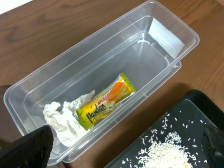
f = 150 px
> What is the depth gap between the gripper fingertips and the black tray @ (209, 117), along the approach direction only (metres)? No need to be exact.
0.19 m more.
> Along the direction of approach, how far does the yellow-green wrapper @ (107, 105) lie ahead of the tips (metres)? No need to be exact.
Roughly 0.19 m.
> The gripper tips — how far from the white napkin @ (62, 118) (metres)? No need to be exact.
Looks like 0.21 m.
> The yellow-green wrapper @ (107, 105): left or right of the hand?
Hmm, left.
